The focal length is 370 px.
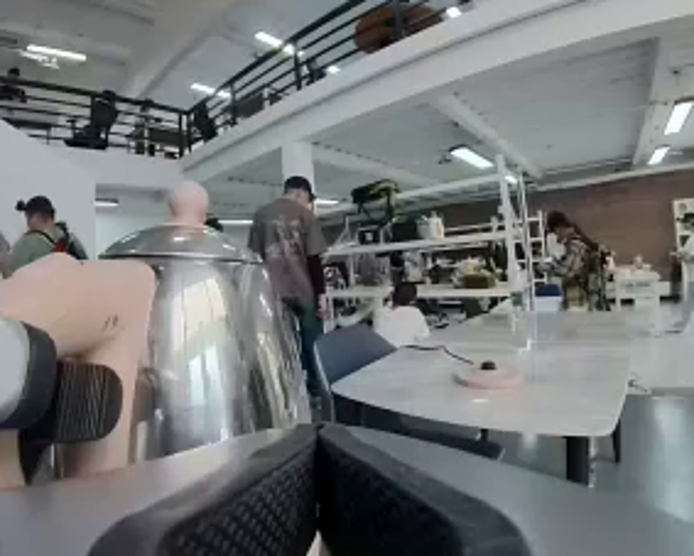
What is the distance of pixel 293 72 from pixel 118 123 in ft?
9.866

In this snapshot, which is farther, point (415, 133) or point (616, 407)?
point (415, 133)

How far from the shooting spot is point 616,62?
2.690 m

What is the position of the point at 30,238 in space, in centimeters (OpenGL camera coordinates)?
(-210.3, 22.2, -197.0)

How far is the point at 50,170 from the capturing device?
2546 millimetres

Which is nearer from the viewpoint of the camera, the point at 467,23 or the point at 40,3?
the point at 467,23

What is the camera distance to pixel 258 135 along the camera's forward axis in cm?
400.3

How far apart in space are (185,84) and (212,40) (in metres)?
1.689

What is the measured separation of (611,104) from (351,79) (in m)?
3.155

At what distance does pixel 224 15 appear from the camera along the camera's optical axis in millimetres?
4474

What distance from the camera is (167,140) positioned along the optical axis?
517.1cm

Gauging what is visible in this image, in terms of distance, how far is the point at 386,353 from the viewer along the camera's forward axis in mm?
1295

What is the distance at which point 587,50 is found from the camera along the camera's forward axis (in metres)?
2.097

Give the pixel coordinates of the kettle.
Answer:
(190, 314)

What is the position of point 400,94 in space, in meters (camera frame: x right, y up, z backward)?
(0.471, 1.529, -2.870)

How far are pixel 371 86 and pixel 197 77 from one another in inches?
209.89

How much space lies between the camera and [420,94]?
9.221 feet

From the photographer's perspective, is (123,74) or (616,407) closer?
(616,407)
